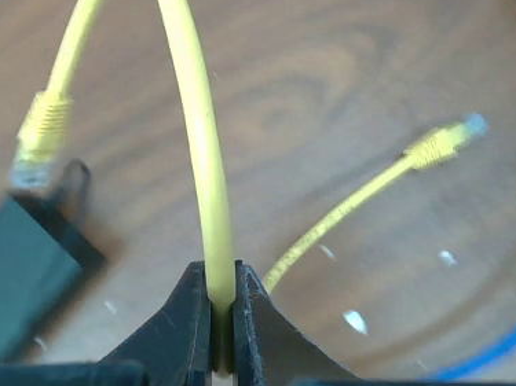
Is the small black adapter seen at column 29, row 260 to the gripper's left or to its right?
left
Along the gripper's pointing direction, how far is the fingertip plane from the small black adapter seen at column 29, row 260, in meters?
approx. 0.074 meters
